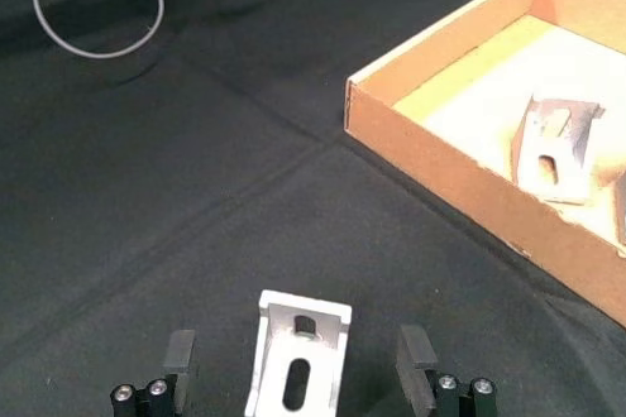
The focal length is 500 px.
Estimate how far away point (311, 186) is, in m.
0.281
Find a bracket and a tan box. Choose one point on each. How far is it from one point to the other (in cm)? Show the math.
Bracket: pixel (301, 346), depth ≈ 21.2 cm
Tan box: pixel (439, 106), depth ≈ 31.5 cm
Gap in the image plane ≈ 15.2 cm
Depth gap = 31.5 - 21.2 = 10.3 cm
Distance = sqrt(gap in the image plane^2 + depth gap^2) = sqrt(15.2^2 + 10.3^2) = 18.4 cm
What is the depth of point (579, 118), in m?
0.258
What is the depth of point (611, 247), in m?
0.202
